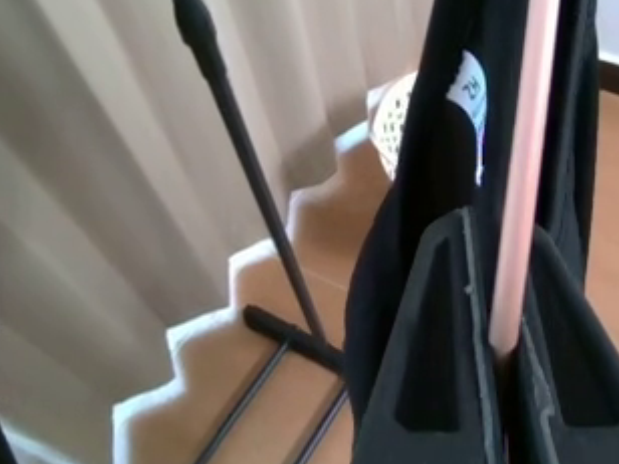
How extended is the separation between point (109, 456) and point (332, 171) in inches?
30.12

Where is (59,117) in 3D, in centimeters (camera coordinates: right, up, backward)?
(-30.7, 14.3, -89.7)

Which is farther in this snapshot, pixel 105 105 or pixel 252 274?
pixel 252 274

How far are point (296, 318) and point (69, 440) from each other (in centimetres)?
47.3

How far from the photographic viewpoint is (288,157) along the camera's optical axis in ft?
4.51

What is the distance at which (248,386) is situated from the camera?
1336 millimetres

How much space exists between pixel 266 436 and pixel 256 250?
418mm

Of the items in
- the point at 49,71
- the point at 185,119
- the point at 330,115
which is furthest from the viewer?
the point at 330,115

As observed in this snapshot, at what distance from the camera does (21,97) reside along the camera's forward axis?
84.6cm

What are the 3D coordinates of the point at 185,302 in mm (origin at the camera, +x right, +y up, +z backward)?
(-233, -139, -1330)

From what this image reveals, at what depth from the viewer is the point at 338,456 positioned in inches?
47.52

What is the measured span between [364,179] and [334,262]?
24.7cm

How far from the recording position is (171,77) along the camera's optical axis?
1027 millimetres

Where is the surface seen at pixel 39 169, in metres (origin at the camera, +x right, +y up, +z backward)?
(-0.340, 0.079, -0.918)

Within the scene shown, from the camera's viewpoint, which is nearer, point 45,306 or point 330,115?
point 45,306

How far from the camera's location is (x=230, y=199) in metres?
1.29

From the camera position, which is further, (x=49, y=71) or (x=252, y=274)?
(x=252, y=274)

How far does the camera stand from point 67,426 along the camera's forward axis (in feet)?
3.91

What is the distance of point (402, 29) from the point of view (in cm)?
157.1

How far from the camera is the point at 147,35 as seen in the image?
954mm

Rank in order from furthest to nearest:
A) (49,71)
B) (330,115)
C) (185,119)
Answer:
(330,115), (185,119), (49,71)

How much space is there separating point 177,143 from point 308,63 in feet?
1.07

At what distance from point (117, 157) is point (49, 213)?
0.394ft
